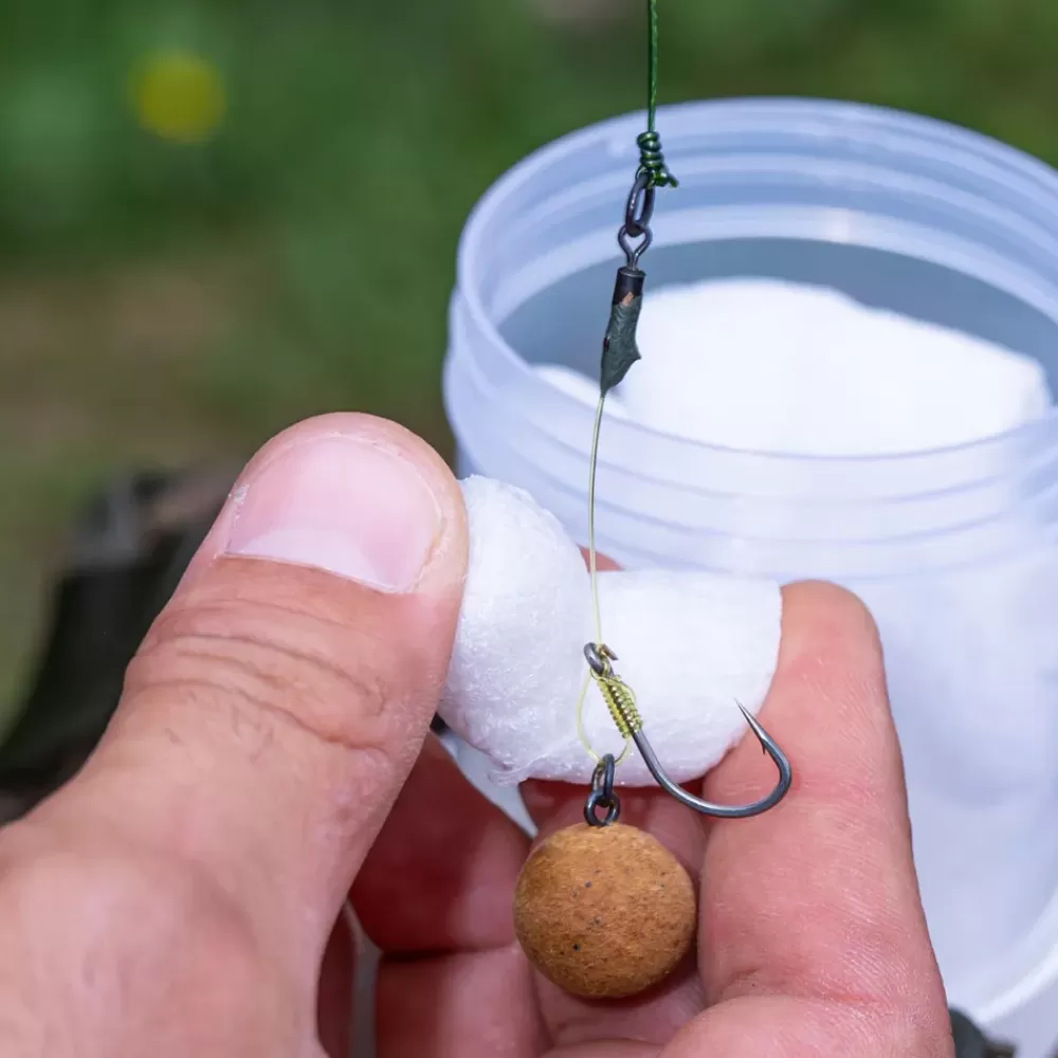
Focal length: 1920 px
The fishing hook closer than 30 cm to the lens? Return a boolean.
True
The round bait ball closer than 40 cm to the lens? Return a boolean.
True
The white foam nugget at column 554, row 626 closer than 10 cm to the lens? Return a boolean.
False
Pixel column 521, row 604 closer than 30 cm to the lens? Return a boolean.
True
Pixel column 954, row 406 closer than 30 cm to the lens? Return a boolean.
True
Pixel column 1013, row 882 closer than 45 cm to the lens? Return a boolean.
True
